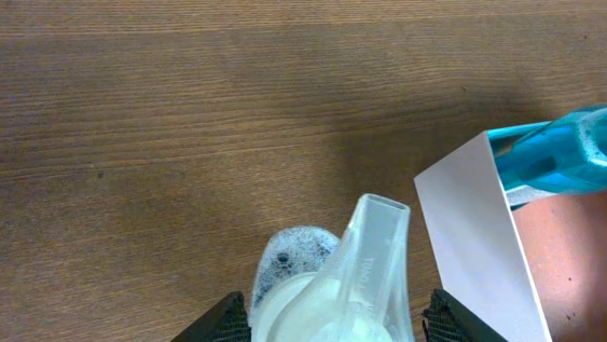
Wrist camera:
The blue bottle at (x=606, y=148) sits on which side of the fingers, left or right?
right
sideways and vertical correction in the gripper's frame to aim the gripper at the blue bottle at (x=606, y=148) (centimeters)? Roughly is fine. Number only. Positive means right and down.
[11, -2]
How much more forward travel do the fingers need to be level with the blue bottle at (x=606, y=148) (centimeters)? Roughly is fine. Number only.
7
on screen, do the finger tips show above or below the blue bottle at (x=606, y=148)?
below
